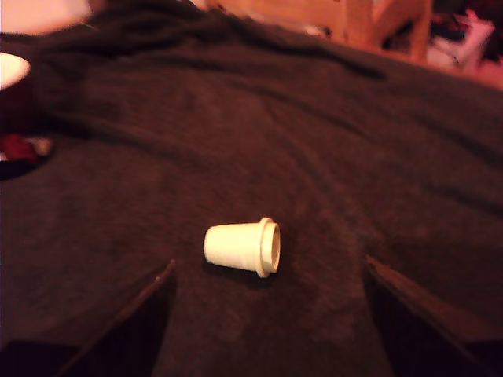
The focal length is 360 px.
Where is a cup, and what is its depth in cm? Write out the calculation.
Location: (244, 247)
Endpoints: (204, 247), (280, 247)
Apparent size = 280 - 204 = 76 px
True size: about 4.8 cm
Depth = focal length * true size / apparent size = 360 * 4.8 / 76 = 22.7 cm
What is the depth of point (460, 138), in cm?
33.3
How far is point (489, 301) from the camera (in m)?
0.212
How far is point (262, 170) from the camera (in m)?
0.304
